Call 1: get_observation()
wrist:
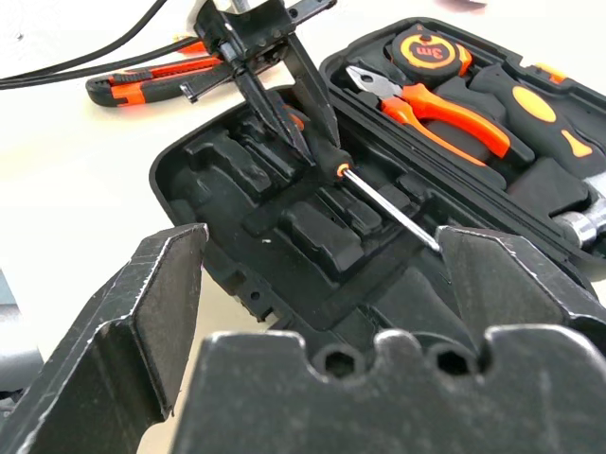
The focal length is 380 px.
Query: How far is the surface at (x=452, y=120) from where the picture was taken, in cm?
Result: ~26.6 cm.
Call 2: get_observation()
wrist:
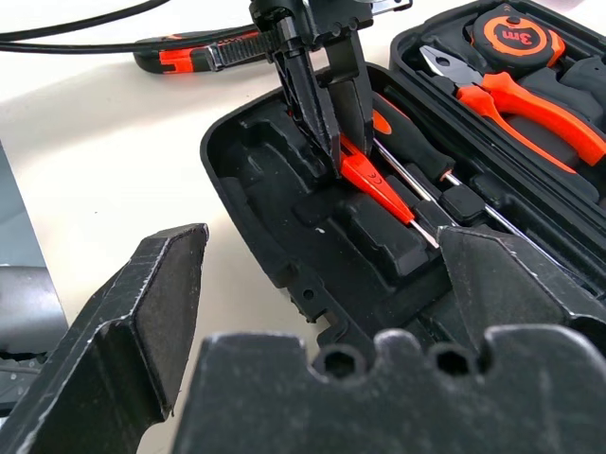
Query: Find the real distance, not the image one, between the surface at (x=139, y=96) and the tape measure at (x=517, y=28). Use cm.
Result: ~28.4 cm.
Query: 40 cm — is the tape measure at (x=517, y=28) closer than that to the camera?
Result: Yes.
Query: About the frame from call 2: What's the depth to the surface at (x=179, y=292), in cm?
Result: ~7.8 cm.
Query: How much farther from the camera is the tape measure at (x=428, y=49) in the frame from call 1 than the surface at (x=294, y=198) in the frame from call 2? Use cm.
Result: 9.0 cm.
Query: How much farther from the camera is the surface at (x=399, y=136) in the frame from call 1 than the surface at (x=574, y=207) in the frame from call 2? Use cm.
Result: 5.7 cm.
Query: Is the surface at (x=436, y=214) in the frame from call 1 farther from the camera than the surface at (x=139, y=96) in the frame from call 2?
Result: No.
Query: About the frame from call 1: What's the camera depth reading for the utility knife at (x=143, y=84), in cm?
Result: ~30.7 cm.
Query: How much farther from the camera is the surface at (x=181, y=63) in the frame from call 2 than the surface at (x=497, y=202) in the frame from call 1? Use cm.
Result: 6.9 cm.
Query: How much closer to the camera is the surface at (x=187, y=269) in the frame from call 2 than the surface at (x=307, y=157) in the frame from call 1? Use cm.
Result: 16.1 cm.
